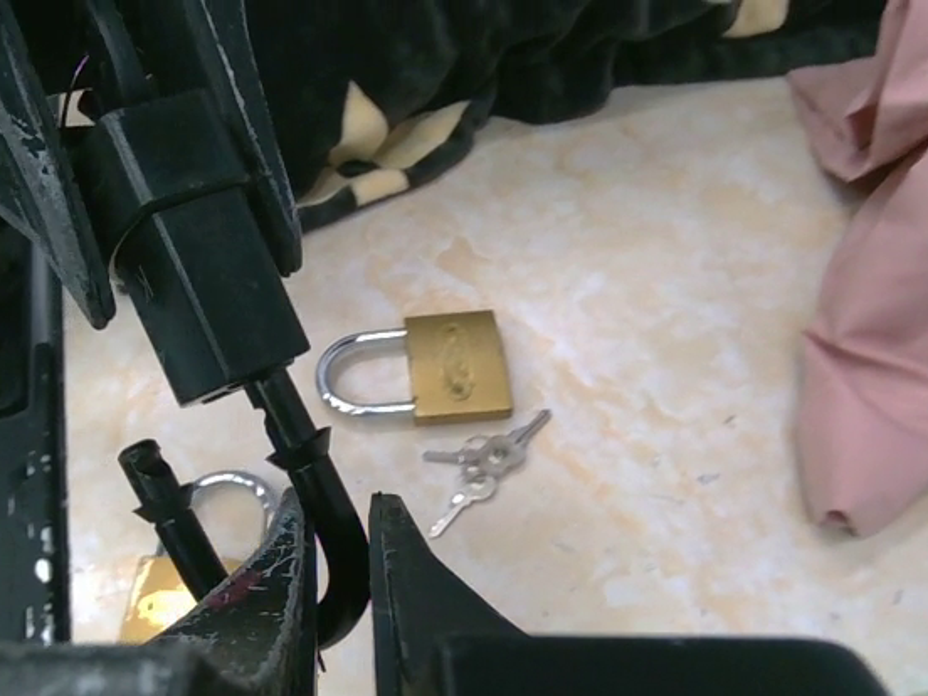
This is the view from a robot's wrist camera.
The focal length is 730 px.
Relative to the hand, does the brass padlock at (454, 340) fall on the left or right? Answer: Right.
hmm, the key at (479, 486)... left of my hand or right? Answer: Right.
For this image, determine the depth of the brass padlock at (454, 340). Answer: 0.391 m.
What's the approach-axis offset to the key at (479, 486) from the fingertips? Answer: 0.121 m.
